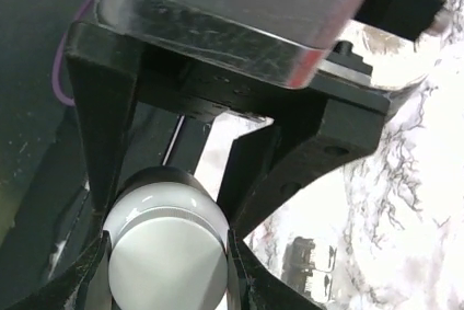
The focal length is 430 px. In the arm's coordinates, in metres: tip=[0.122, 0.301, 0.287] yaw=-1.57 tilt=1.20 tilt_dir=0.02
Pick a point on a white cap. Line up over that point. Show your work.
White cap: pixel (167, 228)
Where the gripper would land: (171, 249)
Gap right in the picture ≈ 0.000 m
Gap up in the picture ≈ 0.004 m
Picture right, in the arm's axes = (cos(yaw), sin(yaw)) = (cos(-1.57), sin(-1.57)) = (0.001, -1.000)
Picture up, in the arm's axes = (-sin(yaw), cos(yaw)) = (1.000, 0.001)
Move = gap right × picture right + gap up × picture up = 0.000 × (0.001, -1.000) + 0.004 × (1.000, 0.001) = (0.004, 0.000) m
Goal = tip + move = (0.122, 0.301) + (0.004, 0.000) = (0.126, 0.301) m
Distance to move = √(0.004² + 0.000²) = 0.004 m
Lined up before moving (within 0.02 m)? 0.004 < 0.02, so yes
